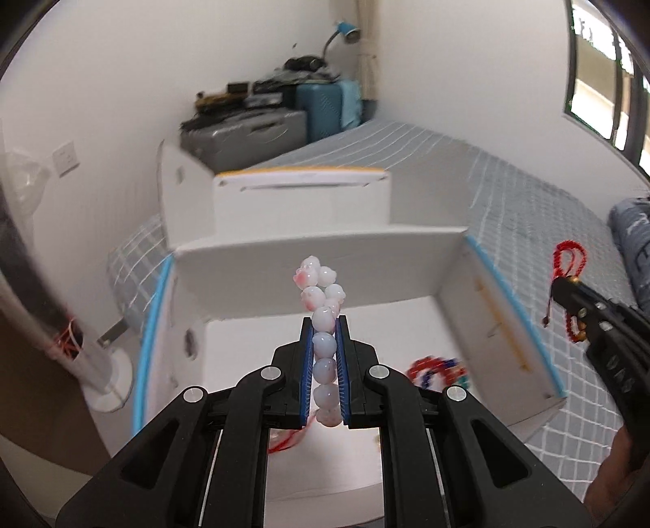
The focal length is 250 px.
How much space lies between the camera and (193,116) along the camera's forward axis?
2.317ft

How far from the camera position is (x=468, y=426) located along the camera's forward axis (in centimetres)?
4.6

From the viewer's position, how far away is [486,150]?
0.928 metres

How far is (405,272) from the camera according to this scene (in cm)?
29.6

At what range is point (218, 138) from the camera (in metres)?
0.621

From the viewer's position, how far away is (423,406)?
0.063 m

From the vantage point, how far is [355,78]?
1.002 m

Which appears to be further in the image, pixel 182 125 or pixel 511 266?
pixel 182 125

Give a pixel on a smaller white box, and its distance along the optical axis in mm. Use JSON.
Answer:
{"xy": [303, 195], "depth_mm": 447}

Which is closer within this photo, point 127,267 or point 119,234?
point 127,267

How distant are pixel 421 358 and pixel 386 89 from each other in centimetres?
131.1

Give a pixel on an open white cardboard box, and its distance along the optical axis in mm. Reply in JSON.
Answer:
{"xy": [261, 288], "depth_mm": 270}

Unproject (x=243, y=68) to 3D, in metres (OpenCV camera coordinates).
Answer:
(-0.328, -0.809, 0.741)

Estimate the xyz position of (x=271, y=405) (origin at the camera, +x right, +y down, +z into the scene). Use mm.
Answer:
(-15, 41, 64)

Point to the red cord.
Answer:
[568,260]

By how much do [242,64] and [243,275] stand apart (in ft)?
3.239

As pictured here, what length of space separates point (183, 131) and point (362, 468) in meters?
0.973

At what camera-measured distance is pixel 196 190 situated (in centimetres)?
31.1

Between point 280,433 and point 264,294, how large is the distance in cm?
15.5

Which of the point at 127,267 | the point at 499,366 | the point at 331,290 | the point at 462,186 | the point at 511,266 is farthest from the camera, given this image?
the point at 511,266
